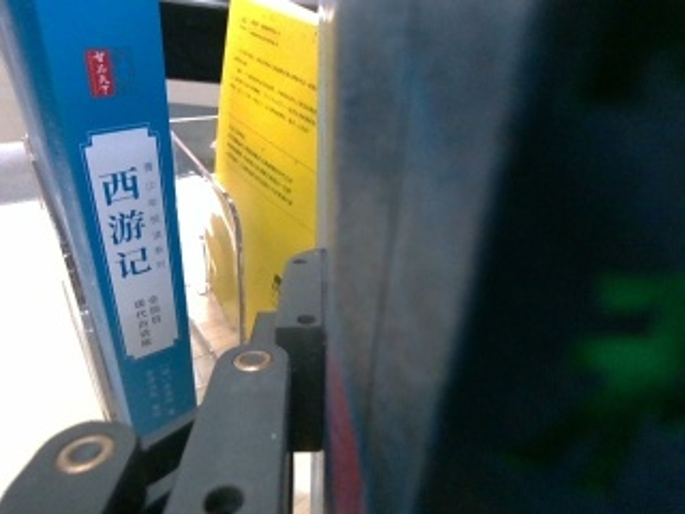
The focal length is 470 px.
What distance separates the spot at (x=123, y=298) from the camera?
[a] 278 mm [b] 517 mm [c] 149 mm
[c]
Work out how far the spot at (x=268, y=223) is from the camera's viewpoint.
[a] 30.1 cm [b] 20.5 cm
[a]
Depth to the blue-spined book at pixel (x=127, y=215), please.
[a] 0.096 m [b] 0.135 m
[b]
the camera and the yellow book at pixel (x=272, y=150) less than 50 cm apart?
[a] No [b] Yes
[b]
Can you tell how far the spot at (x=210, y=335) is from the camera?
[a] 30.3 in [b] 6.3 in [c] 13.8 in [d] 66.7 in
[c]
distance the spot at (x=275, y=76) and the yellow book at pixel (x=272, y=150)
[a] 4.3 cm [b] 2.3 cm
[a]
